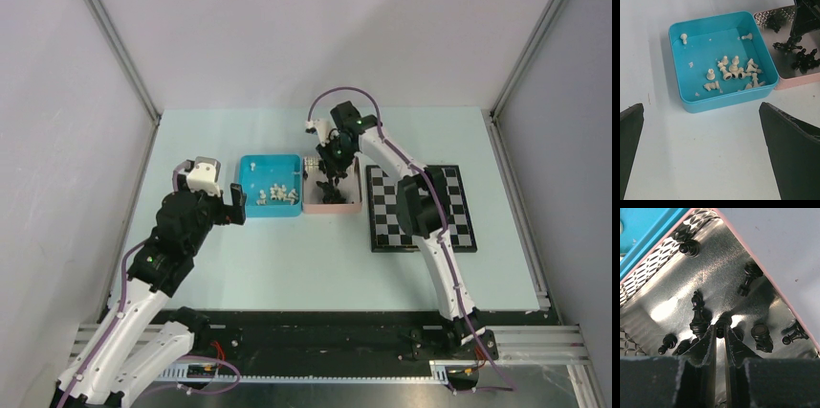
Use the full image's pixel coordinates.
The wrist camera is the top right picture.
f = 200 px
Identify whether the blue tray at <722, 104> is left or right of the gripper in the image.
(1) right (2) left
1
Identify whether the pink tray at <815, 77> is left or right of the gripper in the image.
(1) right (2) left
1
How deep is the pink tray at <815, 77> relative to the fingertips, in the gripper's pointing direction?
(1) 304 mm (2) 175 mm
2
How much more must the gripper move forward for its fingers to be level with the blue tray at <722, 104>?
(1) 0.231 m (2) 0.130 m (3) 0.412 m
2
